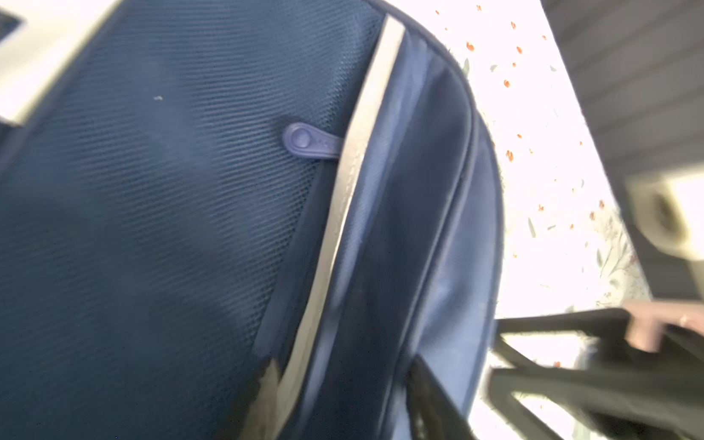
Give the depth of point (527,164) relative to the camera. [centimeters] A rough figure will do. 40cm.
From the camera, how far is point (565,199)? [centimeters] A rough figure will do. 42cm.
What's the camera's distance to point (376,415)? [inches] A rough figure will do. 4in.
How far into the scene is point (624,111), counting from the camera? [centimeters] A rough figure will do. 49cm.
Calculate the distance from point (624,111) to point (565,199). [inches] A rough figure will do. 8in.
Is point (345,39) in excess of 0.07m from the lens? Yep.
